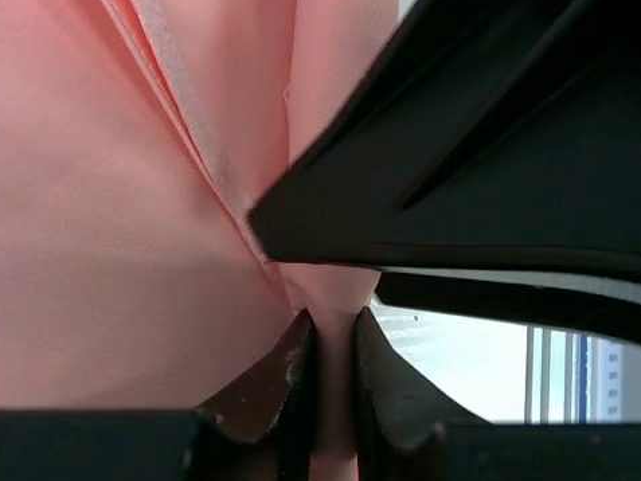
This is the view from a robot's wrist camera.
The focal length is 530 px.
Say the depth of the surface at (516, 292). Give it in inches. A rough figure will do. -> 6
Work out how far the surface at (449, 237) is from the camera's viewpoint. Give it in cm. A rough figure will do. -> 9
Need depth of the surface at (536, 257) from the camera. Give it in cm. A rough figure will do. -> 8
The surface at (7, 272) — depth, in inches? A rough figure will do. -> 4
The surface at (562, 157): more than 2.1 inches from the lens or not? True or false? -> True
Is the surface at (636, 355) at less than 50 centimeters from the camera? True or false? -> True
